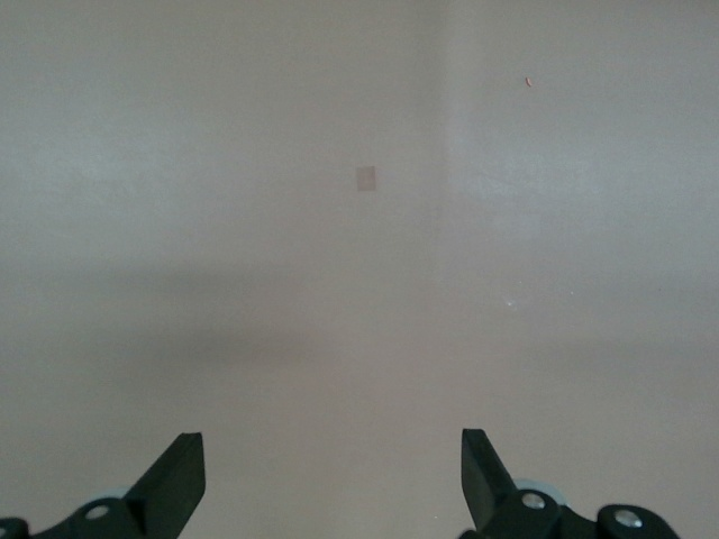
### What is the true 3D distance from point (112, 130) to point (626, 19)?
645 millimetres.

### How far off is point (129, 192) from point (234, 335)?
223 millimetres.

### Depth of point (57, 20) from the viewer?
517 millimetres.

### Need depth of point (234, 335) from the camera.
573 millimetres.

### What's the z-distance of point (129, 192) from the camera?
546 millimetres.

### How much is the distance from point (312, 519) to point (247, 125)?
540 millimetres.

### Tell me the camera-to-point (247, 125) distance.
536 millimetres.

